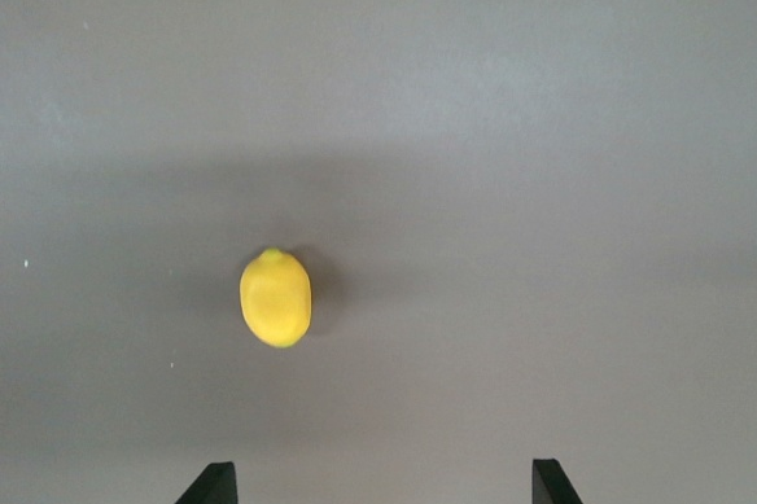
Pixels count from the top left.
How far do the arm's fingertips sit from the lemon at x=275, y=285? 11.4 inches
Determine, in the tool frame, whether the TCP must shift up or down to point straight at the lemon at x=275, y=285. up
